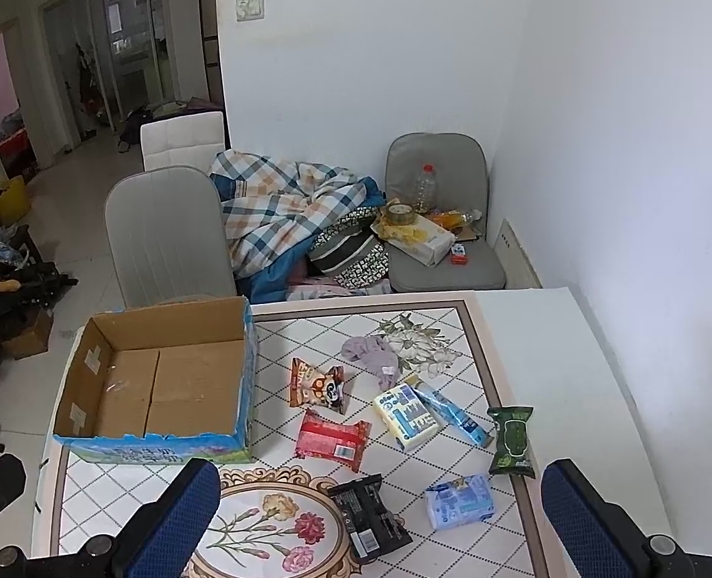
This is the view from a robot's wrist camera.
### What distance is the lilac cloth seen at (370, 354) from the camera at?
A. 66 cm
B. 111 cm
A. 66 cm

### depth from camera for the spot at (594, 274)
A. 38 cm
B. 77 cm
B. 77 cm

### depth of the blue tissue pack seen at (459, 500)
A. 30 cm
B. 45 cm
B. 45 cm

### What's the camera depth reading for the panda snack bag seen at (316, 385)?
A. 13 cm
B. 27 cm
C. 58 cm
C. 58 cm

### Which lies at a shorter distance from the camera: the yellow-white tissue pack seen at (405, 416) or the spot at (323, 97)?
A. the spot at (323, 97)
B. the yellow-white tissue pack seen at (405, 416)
B. the yellow-white tissue pack seen at (405, 416)

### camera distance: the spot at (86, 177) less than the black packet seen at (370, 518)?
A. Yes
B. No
B. No

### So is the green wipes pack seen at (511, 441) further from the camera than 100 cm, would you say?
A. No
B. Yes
A. No

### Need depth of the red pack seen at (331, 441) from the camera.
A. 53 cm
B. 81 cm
A. 53 cm

